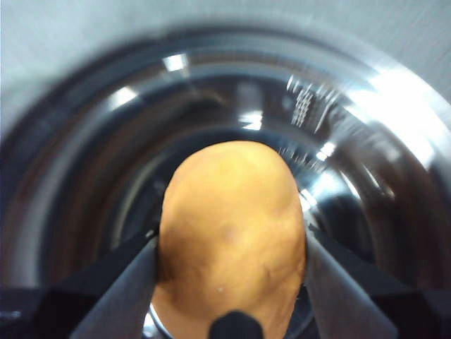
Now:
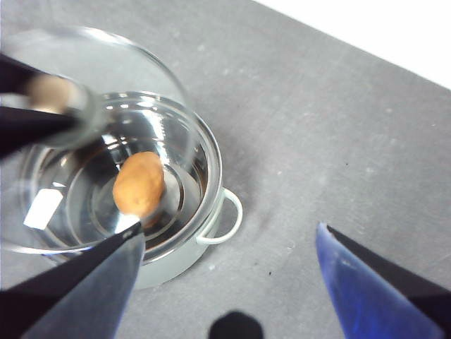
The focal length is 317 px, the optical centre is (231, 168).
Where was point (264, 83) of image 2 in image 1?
out of view
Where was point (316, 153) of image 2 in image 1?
out of view
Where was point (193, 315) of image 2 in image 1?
out of view
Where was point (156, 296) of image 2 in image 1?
out of view
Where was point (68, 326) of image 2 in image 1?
on the gripper
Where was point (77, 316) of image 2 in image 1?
on the gripper
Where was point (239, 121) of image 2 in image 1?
out of view
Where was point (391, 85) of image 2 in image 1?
out of view
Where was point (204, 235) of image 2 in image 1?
out of view
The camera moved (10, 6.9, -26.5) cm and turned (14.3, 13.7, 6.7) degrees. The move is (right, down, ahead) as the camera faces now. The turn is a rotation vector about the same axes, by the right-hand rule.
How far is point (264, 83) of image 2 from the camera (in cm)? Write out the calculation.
In image 1: out of view, so can't triangulate
Estimated depth ~ 63.5 cm
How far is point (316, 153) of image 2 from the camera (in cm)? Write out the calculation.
In image 1: out of view, so can't triangulate
Estimated depth ~ 56.7 cm
